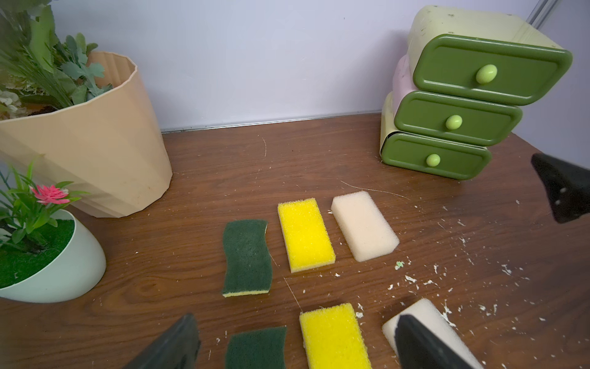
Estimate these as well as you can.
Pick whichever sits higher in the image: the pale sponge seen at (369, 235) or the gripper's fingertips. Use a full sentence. In the image, the pale sponge seen at (369, 235) appears higher than the gripper's fingertips.
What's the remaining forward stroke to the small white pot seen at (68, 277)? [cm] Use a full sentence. The approach depth from the fingertips to the small white pot seen at (68, 277) is about 11.9 cm.
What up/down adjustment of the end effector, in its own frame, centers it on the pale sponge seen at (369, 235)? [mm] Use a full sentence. The up/down move of the end effector in its own frame that lines it up with the pale sponge seen at (369, 235) is 110 mm down.
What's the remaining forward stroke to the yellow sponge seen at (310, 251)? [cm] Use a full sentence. The approach depth from the fingertips to the yellow sponge seen at (310, 251) is about 18.6 cm.
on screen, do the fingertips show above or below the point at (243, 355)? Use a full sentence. In the picture, the fingertips are above the point at (243, 355).
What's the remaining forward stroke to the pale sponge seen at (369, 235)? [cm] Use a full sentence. The approach depth from the fingertips to the pale sponge seen at (369, 235) is about 21.1 cm.
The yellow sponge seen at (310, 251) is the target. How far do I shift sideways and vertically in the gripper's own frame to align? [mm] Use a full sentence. To center the yellow sponge seen at (310, 251) on the tool axis, the gripper moves 24 mm to the right and 122 mm down.
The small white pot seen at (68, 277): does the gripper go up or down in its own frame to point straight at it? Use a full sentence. To aim directly at the small white pot seen at (68, 277), the end effector must shift, in its own frame, down.
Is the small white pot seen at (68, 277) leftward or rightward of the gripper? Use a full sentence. In the photo, the small white pot seen at (68, 277) is found to the left of the gripper.
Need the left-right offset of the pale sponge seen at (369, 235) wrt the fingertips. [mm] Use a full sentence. Laterally, the pale sponge seen at (369, 235) lies away from the gripper tips by 121 mm to the right.
